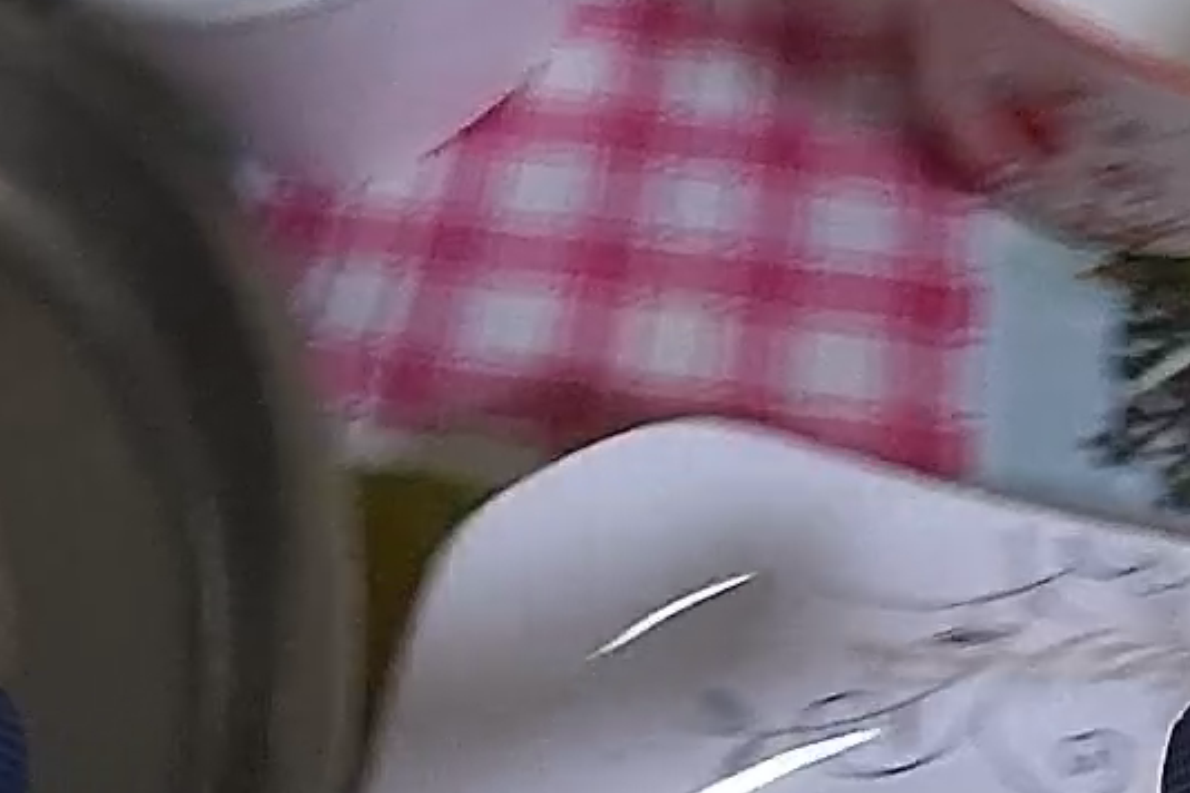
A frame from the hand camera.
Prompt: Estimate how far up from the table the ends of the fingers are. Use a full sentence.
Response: The fingertips are 5.9 centimeters off the table.

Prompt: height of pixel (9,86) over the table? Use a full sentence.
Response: Measured up from the table, pixel (9,86) is at 3.0 centimeters.

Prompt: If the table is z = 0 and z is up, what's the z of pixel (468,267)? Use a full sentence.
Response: Pixel (468,267) is 0.0 centimeters above the table.

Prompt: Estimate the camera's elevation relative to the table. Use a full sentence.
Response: The lens's height over the table is 18.8 centimeters.

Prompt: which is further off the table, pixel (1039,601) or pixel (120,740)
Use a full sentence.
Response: Of pixel (1039,601) and pixel (120,740), pixel (1039,601) is higher.

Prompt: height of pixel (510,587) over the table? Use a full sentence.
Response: Measured up from the table, pixel (510,587) is at 2.9 centimeters.

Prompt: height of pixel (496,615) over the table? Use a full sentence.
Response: Relative to the table, the height of pixel (496,615) is 2.9 centimeters.

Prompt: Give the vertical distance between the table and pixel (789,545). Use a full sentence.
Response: Relative to the table, the height of pixel (789,545) is 2.5 centimeters.

